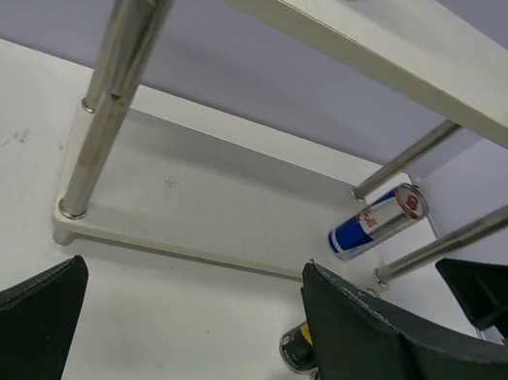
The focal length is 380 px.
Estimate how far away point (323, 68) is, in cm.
66.0
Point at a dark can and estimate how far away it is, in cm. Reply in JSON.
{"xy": [297, 342], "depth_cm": 48.5}
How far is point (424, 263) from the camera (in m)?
0.524
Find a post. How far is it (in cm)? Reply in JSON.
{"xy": [504, 217], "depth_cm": 43.7}
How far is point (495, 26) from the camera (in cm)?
60.9
